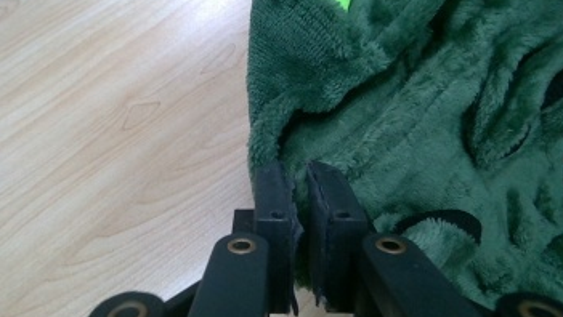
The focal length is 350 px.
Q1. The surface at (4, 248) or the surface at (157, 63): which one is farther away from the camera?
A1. It's the surface at (157, 63).

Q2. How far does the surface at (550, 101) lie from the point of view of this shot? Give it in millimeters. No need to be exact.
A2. It's about 135 millimeters away.

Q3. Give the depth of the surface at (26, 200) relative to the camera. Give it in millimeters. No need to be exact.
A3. It's roughly 205 millimeters from the lens.

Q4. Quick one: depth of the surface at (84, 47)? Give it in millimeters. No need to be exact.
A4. Approximately 262 millimeters.

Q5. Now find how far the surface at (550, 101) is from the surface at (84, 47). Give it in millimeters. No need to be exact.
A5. About 290 millimeters.

